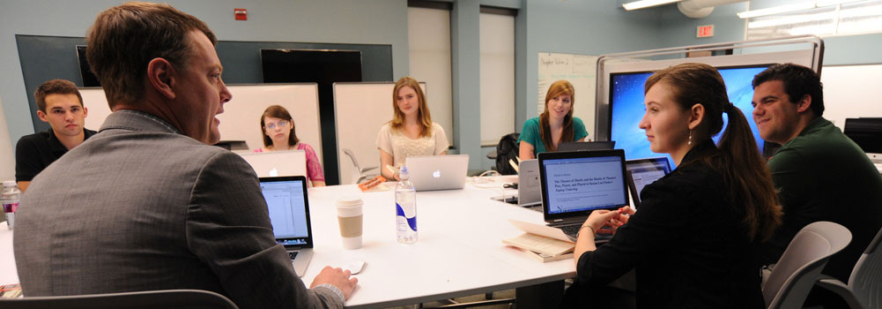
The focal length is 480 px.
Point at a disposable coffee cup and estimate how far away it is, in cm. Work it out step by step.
Location: (350, 222)
Edges: (348, 197), (352, 248)
Apparent span = √((352 − 348)² + (248 − 197)²) = 51 px
Physical span ≈ 13.9 cm
Distance = focal length × physical span ÷ apparent span = 480 × 13.9 ÷ 51 = 130.8 cm
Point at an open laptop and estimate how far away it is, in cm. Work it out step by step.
Location: (290, 217)
Edges: (279, 177), (304, 273)
Apparent span = √((304 − 279)² + (273 − 177)²) = 99 px
Physical span ≈ 26.5 cm
Distance = focal length × physical span ÷ apparent span = 480 × 26.5 ÷ 99 = 128.5 cm
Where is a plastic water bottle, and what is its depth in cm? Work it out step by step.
Location: (405, 209)
Edges: (403, 166), (406, 243)
Apparent span = √((406 − 403)² + (243 − 166)²) = 77 px
Physical span ≈ 21.5 cm
Distance = focal length × physical span ÷ apparent span = 480 × 21.5 ÷ 77 = 134.0 cm
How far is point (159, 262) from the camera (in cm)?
76.1
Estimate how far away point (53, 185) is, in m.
0.789
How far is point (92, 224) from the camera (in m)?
0.756
